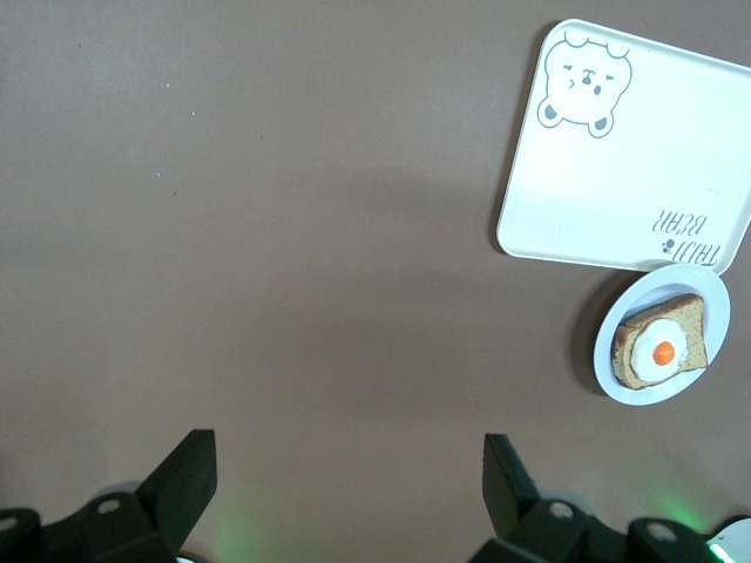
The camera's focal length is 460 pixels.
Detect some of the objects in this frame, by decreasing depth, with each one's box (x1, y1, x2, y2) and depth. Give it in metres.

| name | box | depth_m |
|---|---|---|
| bread slice | [613, 294, 709, 389] | 0.624 |
| fried egg | [631, 319, 689, 384] | 0.622 |
| white plate | [594, 264, 730, 406] | 0.611 |
| white rectangular tray | [498, 20, 751, 273] | 0.564 |

